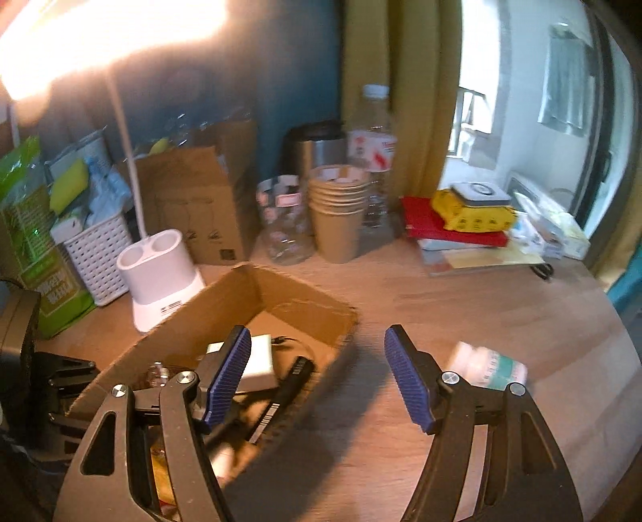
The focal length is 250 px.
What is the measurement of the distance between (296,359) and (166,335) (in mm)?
116

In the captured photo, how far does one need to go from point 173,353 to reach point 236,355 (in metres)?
0.135

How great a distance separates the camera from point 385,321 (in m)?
0.257

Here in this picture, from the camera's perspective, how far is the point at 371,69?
257 mm

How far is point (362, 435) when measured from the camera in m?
0.164

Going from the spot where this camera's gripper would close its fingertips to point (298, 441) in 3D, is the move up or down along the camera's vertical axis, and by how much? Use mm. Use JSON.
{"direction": "down", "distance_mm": 108}

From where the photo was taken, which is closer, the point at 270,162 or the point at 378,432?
the point at 378,432

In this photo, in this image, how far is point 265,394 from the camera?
0.623 feet

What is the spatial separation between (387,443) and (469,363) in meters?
0.097

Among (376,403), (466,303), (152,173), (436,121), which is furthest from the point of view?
(436,121)

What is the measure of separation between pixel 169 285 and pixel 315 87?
0.325 m

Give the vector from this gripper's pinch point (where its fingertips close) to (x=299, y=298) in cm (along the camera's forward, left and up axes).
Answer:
(9.2, 1.7, 0.4)

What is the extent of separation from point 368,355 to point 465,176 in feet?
7.244

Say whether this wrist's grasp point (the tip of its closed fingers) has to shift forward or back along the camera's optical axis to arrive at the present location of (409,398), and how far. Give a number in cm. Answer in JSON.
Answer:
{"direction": "back", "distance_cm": 5.1}

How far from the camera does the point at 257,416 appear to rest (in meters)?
0.174

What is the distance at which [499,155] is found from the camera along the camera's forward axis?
5.227 feet

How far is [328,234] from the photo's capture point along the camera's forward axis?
304mm

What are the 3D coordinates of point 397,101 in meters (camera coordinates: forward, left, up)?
(0.295, -0.118, 0.236)

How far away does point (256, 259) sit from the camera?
34.5 centimetres

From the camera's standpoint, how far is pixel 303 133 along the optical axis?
0.296 metres

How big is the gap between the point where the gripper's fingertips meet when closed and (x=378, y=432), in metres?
0.120

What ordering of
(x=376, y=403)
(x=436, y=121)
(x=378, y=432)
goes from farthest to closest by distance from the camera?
(x=436, y=121) > (x=376, y=403) > (x=378, y=432)

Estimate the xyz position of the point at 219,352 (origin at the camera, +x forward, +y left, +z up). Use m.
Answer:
(0.092, 0.040, -0.037)

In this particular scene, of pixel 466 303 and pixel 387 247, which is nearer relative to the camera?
pixel 466 303

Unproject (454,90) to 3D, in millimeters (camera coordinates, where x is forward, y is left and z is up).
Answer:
(258, -203, 253)

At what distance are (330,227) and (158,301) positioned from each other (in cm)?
23.3

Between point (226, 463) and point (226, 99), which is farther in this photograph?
point (226, 99)
